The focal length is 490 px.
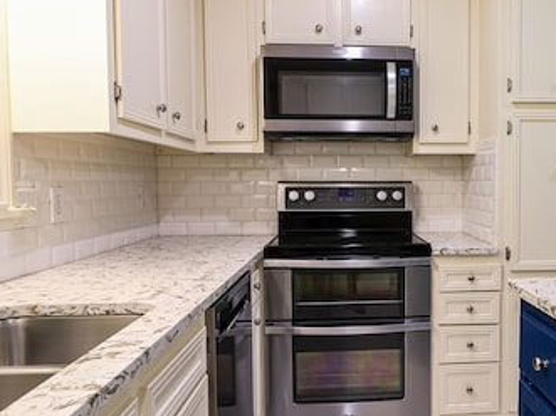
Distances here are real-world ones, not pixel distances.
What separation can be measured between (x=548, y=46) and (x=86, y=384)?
2.39m

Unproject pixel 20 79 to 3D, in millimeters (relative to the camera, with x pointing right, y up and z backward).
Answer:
(-775, 399, -1723)

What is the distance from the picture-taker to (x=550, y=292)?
1166 millimetres

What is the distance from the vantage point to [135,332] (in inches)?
41.3

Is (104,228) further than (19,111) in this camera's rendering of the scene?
Yes

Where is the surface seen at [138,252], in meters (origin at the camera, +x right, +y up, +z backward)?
(-0.58, -0.20, -2.29)

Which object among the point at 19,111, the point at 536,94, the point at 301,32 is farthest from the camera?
the point at 301,32

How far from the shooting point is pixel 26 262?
5.85ft

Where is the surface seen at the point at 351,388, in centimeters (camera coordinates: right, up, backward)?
(37, -89, -236)

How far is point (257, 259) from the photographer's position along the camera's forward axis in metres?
2.29

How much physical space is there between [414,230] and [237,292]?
1421mm

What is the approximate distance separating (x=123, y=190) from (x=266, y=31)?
1096 millimetres

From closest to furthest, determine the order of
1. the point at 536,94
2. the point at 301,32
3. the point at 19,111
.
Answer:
the point at 19,111, the point at 536,94, the point at 301,32

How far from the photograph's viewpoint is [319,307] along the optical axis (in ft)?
7.75

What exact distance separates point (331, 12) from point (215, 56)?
0.66 m

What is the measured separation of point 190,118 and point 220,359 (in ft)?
4.52

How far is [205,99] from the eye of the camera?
2759 mm

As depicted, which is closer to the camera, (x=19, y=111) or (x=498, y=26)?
(x=19, y=111)

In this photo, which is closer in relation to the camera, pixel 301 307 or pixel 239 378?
pixel 239 378

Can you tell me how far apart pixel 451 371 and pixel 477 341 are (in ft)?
0.67

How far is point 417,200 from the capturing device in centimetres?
288

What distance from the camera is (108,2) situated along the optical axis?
171 cm

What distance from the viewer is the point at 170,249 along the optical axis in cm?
240
